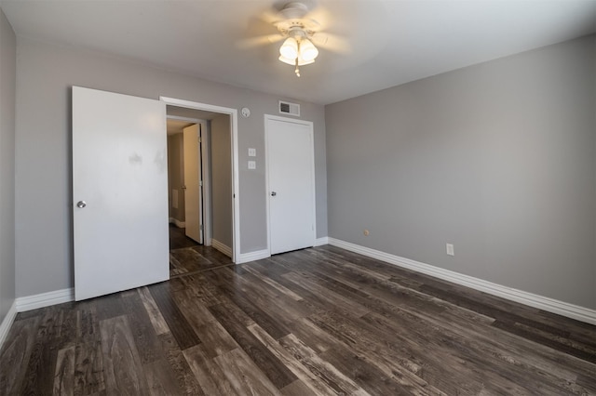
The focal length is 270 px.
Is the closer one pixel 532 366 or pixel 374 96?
pixel 532 366

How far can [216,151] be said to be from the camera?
4.38 metres

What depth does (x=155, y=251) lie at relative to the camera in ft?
9.78

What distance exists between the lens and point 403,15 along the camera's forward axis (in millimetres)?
2008

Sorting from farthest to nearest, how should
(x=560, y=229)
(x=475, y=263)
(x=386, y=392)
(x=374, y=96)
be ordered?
(x=374, y=96), (x=475, y=263), (x=560, y=229), (x=386, y=392)

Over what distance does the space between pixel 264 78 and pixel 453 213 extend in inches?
107

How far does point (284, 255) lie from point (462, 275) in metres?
2.31

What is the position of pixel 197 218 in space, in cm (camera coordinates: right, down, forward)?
(-181, 38, 489)

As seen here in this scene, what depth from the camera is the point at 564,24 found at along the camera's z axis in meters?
2.08

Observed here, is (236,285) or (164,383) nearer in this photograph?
(164,383)

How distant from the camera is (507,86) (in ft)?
8.57

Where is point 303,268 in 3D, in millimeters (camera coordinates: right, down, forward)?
(67, 919, 3537)

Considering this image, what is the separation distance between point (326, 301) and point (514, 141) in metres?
2.37

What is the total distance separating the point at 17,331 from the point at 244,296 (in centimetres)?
175

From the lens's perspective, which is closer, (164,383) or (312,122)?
(164,383)

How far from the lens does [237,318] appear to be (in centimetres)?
230

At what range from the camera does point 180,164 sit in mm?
6242

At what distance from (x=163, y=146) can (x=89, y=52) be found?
3.48 feet

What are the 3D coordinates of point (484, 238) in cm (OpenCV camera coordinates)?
(195, 42, 282)

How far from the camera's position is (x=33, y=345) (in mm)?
1922

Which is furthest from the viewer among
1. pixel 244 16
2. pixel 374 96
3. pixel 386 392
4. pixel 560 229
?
pixel 374 96

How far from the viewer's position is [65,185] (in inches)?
101

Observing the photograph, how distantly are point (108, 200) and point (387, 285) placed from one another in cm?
302
